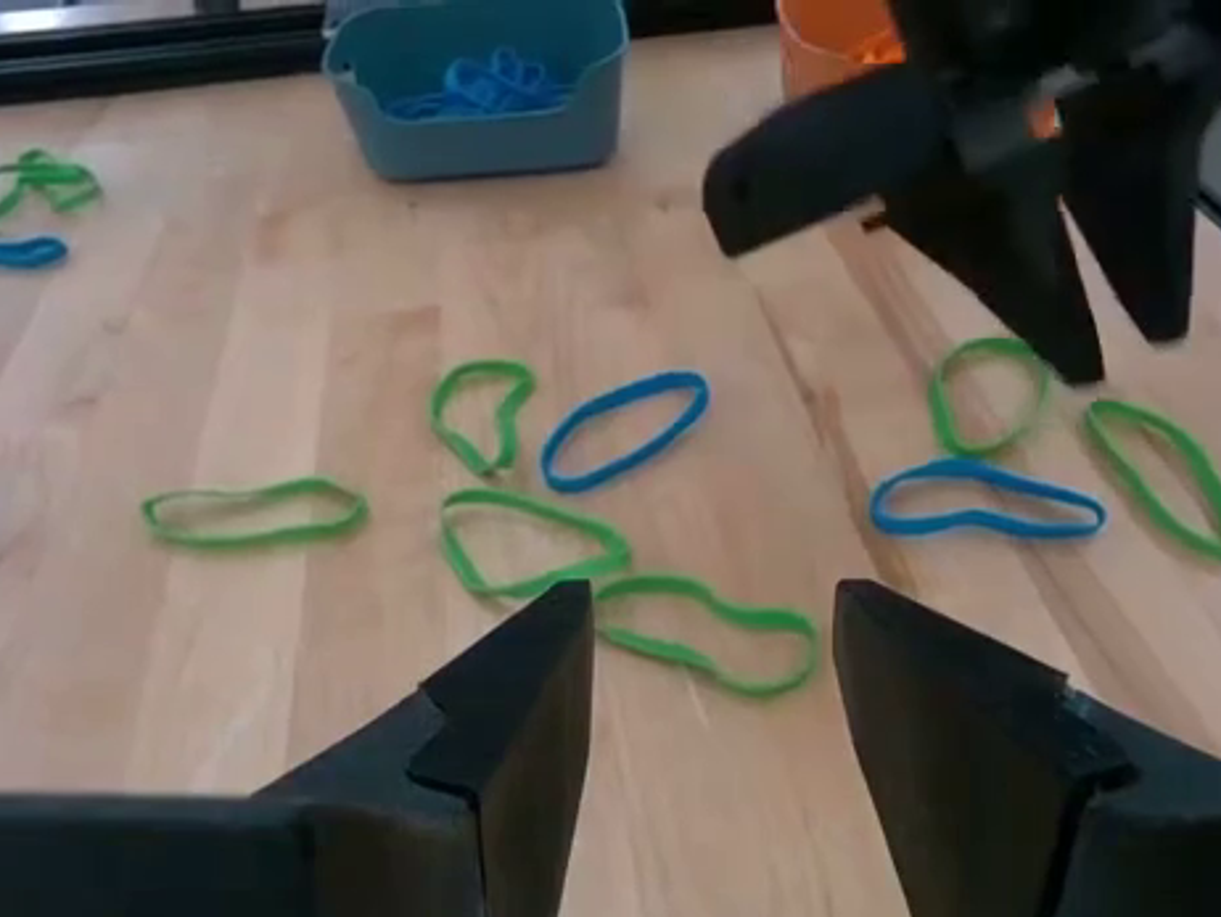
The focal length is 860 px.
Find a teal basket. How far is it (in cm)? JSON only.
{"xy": [395, 48], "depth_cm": 49.0}
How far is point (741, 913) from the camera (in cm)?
21.1
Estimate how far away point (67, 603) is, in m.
0.282
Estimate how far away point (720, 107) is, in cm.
51.0
